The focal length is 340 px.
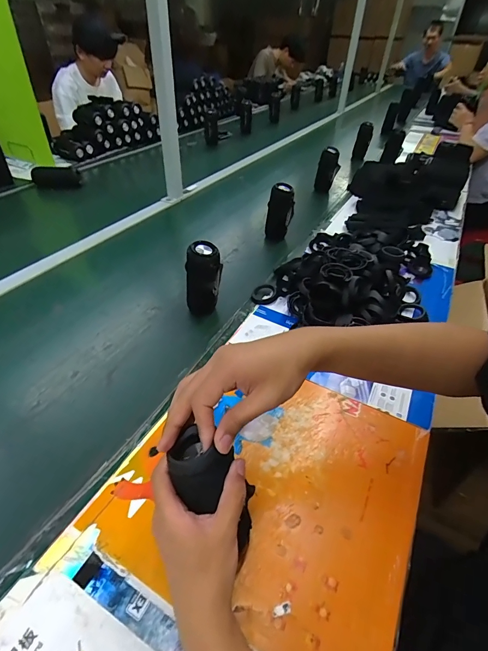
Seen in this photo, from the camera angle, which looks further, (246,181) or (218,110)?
(218,110)

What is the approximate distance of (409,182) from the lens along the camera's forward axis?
1.110m

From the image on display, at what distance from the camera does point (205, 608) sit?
0.961 ft

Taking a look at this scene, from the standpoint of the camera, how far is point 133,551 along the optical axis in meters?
0.401

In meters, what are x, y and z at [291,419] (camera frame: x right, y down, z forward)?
(0.077, 0.150, 0.545)

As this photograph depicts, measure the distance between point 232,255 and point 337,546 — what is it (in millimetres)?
718

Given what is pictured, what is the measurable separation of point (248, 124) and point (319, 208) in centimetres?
135.5

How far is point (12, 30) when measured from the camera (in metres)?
1.119

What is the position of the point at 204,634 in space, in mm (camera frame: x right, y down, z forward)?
(-33, 260, 286)

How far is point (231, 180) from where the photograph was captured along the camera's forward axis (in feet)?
4.450

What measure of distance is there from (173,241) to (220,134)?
1.152 metres

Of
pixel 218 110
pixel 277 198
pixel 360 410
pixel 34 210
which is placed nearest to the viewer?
pixel 360 410

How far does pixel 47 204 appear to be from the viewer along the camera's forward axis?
4.508ft

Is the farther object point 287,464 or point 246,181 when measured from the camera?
point 246,181

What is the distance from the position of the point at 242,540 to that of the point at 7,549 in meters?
0.370

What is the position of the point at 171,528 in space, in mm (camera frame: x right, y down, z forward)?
(-67, 187, 313)

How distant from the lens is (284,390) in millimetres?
337

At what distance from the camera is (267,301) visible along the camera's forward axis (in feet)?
2.447

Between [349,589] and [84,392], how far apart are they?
0.499 meters

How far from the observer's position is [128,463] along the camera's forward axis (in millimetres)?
478

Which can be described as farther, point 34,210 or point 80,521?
point 34,210

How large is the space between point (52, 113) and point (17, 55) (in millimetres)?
1061

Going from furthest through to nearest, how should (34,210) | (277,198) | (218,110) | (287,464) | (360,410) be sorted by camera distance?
(218,110), (34,210), (277,198), (360,410), (287,464)
